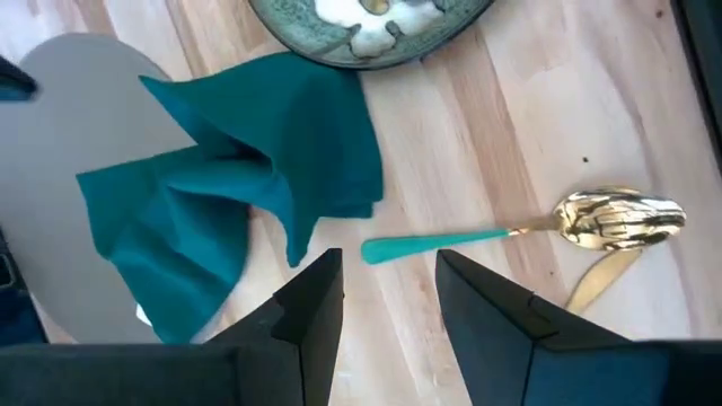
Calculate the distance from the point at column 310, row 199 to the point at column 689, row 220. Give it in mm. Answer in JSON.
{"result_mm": 238}
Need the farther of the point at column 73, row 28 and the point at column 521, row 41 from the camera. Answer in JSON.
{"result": "point at column 73, row 28"}
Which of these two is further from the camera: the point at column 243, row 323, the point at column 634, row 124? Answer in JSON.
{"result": "point at column 634, row 124"}
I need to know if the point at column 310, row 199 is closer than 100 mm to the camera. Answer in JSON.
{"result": false}
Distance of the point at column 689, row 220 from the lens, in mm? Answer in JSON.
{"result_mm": 217}
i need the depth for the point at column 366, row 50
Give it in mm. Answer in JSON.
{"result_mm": 251}
